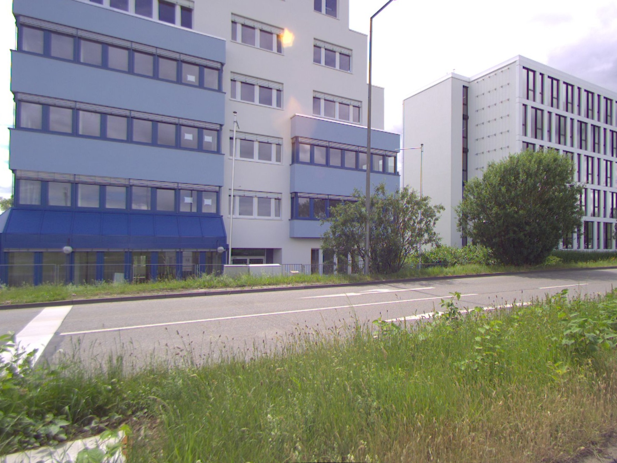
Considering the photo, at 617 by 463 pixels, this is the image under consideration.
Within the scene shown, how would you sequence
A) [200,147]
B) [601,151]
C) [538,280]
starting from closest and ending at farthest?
[538,280] < [200,147] < [601,151]

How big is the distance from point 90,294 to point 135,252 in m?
11.7

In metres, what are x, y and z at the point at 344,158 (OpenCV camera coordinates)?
(3.22, -6.21, 33.53)

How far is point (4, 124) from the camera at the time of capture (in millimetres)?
19237

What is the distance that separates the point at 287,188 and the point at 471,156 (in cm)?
2406

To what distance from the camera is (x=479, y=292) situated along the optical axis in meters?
10.3

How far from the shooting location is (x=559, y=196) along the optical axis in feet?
59.8

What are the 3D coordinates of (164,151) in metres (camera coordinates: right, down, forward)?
(-8.18, -4.40, 22.25)

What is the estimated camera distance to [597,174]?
42.0 metres

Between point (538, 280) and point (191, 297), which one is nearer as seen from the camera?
point (191, 297)

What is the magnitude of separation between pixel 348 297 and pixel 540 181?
44.2 feet

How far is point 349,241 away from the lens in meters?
13.8

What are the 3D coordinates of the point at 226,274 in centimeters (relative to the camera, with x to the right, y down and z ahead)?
(-265, 136, 1254)

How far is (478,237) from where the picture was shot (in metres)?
18.9

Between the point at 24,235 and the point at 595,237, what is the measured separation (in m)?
51.9

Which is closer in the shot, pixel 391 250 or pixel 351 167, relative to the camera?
pixel 391 250

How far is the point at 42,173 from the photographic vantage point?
1984 centimetres

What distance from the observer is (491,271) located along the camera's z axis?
635 inches

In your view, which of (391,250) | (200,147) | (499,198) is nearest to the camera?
(391,250)

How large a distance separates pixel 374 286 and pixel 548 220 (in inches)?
480

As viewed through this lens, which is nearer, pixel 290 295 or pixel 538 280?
pixel 290 295

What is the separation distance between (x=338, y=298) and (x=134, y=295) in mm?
5104

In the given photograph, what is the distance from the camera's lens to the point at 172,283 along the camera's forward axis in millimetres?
10986
